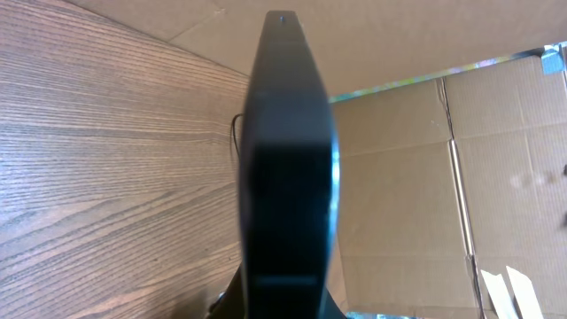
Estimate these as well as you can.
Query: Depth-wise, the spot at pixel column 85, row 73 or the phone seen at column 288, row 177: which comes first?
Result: The phone seen at column 288, row 177
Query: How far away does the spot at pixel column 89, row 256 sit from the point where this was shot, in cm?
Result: 33.8 centimeters
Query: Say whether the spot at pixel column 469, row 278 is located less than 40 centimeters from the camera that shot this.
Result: No
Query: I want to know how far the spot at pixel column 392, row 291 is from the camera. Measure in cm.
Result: 104.0 centimeters
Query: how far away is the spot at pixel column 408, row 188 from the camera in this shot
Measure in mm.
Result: 1017 millimeters
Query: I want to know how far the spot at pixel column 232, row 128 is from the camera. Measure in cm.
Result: 62.7 centimeters
